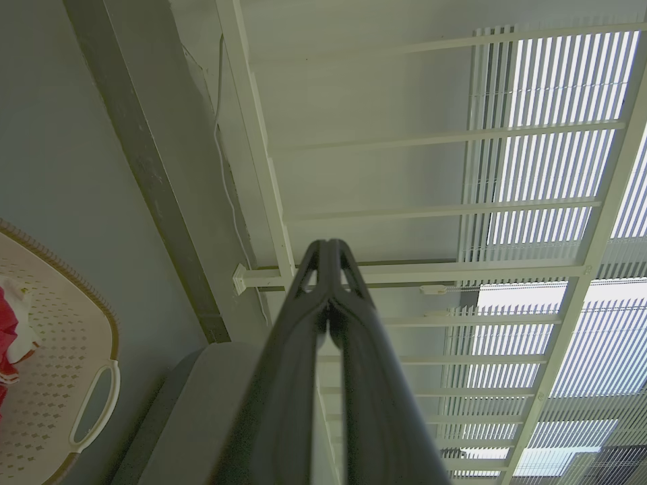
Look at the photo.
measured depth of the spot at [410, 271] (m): 0.947
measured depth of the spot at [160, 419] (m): 0.610
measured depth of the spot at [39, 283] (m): 0.376
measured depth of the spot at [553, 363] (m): 1.085
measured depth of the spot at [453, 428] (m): 1.420
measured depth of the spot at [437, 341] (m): 1.209
